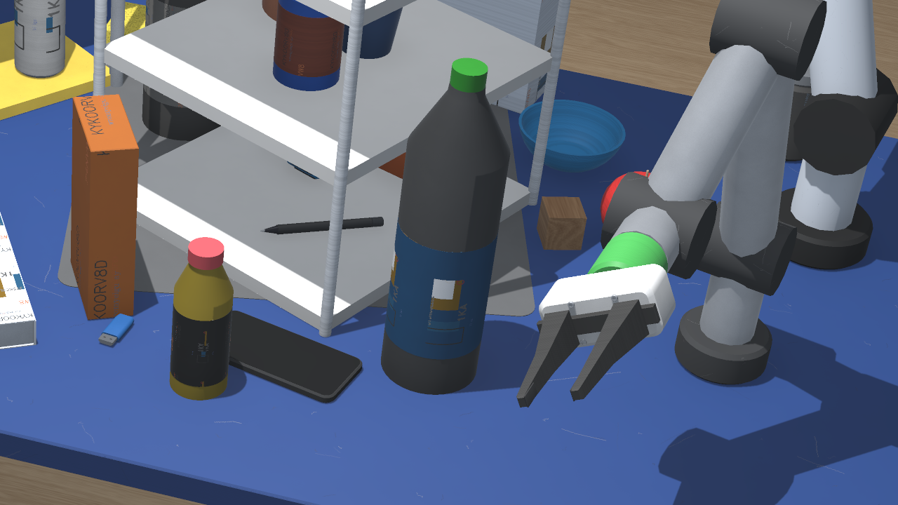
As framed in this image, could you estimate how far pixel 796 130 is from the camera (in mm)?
1983

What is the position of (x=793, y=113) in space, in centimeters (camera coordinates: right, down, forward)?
(37.1, -15.0, 217.5)

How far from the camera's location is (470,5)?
2194 mm

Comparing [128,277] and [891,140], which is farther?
[891,140]

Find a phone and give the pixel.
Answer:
(290, 358)

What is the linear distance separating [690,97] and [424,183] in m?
0.698

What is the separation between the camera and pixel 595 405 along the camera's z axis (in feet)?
5.965

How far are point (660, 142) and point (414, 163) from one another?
592 mm

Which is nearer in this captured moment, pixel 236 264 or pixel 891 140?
pixel 236 264

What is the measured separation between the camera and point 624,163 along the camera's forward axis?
2.172 meters

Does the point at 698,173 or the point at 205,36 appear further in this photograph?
the point at 205,36

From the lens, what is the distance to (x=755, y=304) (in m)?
1.840

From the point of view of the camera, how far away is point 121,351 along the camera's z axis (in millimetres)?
1804

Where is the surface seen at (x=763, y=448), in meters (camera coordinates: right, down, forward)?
(0.280, 0.174, 1.795)

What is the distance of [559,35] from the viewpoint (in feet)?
6.459

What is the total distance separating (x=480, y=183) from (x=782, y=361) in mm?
399

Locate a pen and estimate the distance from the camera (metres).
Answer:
(324,226), 1.964 metres

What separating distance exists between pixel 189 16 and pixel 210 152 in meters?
0.161

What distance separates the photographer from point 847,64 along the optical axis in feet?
6.379
